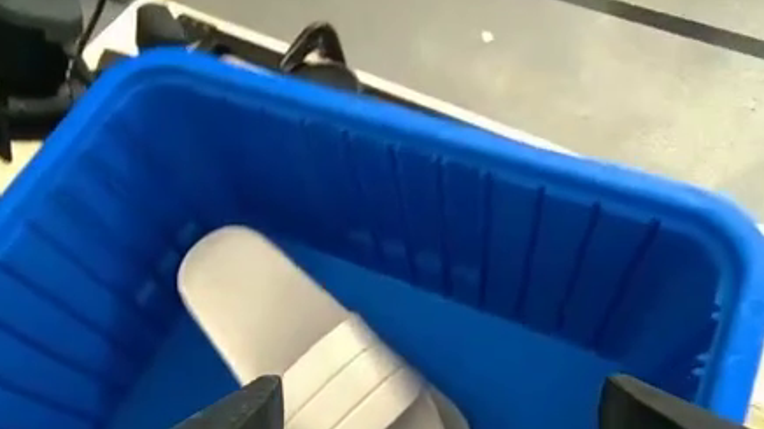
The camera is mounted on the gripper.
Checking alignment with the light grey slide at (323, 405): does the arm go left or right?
Left.
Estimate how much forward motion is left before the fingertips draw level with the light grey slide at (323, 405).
21.5 cm.
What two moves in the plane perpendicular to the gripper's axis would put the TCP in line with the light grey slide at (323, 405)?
Left 4.6 cm, then down 13.1 cm.
